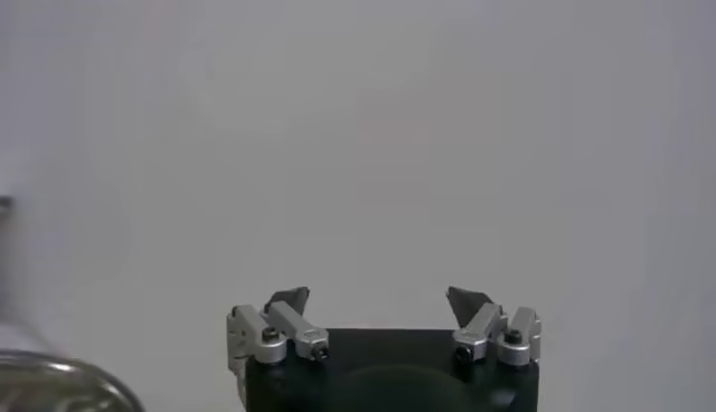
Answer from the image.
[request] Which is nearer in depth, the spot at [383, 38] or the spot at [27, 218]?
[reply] the spot at [383, 38]
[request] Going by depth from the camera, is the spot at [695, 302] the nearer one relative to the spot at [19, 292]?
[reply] yes
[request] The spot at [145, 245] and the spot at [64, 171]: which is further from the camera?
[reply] the spot at [64, 171]
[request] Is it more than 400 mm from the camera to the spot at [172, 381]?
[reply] yes
